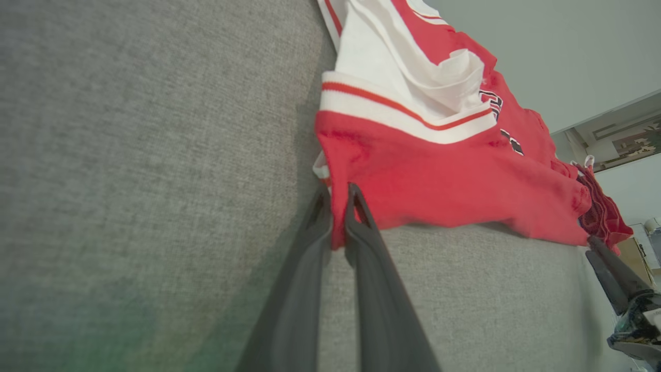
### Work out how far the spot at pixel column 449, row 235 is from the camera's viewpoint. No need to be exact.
6 in

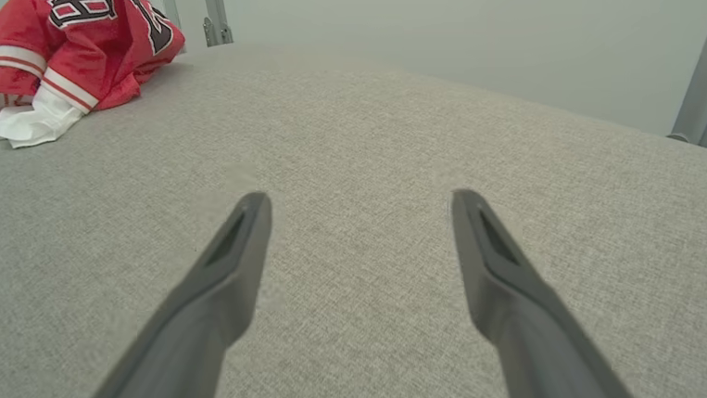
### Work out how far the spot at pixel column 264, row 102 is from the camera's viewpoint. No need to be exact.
16 in

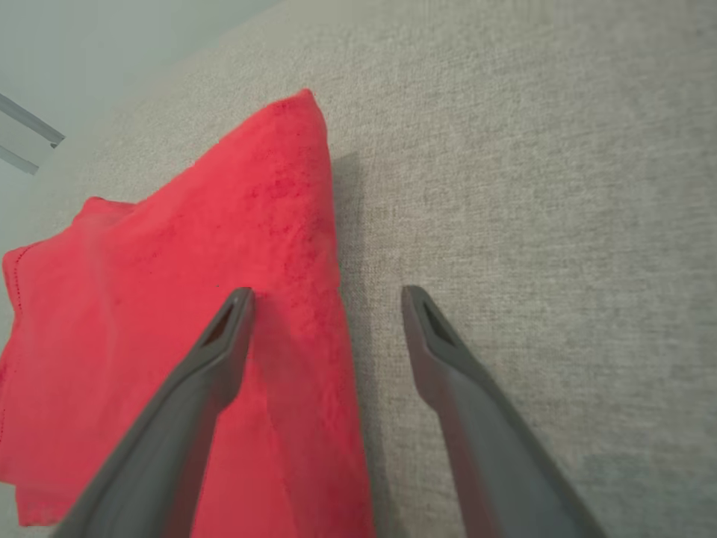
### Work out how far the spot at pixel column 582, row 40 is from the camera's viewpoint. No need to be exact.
5 in

